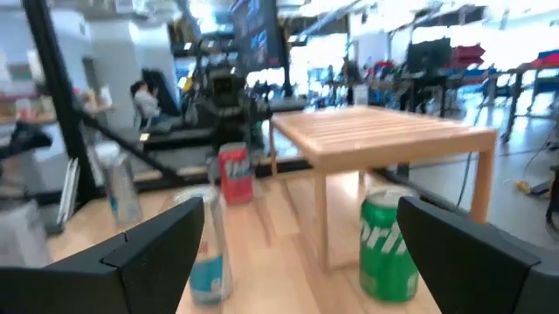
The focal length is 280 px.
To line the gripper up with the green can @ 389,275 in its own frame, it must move 16.8cm down.
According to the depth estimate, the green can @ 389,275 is 30.3cm from the camera.
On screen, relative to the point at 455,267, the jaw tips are higher.
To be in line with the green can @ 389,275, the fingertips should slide 11.1cm to the right.
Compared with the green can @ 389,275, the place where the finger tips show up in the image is higher.
